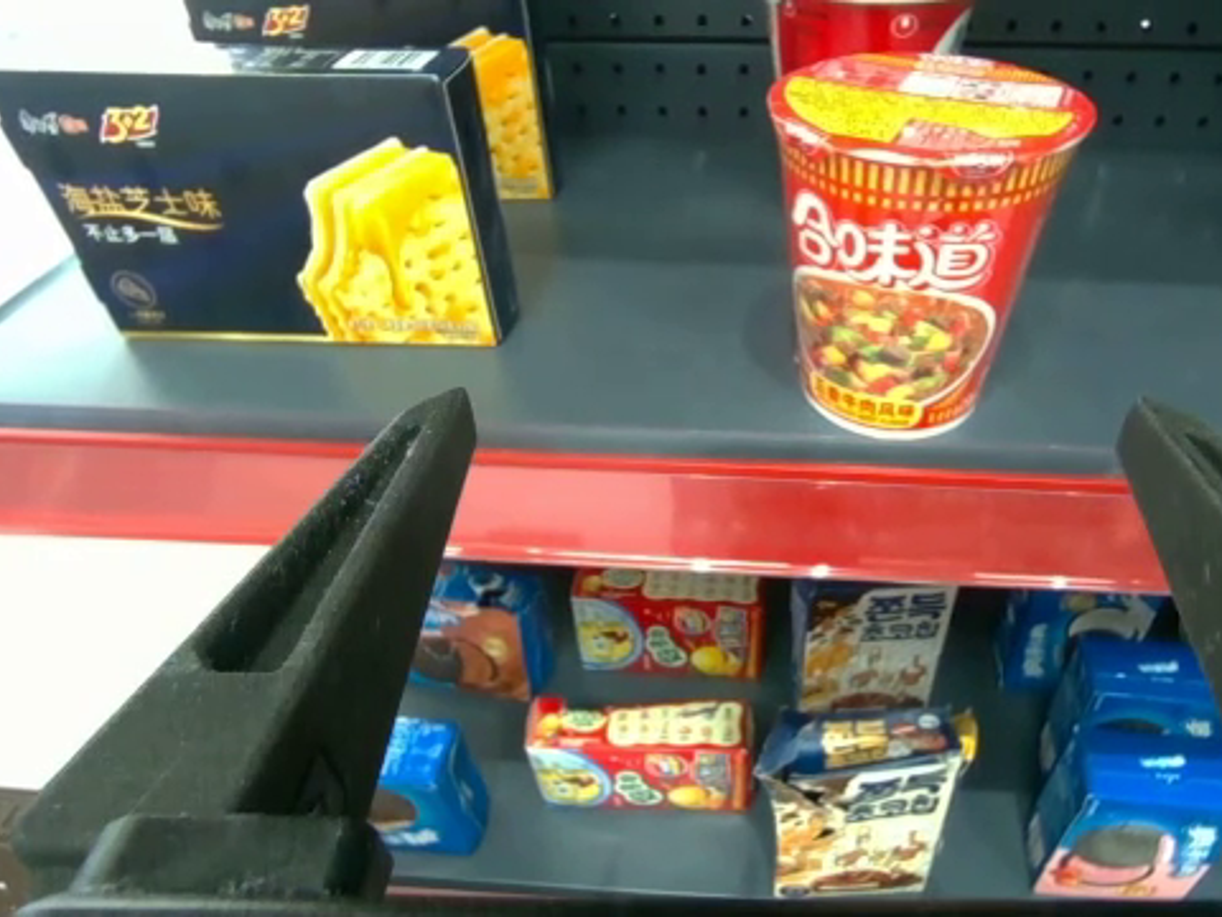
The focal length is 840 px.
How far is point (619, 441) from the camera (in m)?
0.286
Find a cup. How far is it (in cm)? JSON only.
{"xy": [930, 240], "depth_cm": 23.4}
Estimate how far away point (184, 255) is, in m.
0.306
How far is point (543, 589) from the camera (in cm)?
64.4
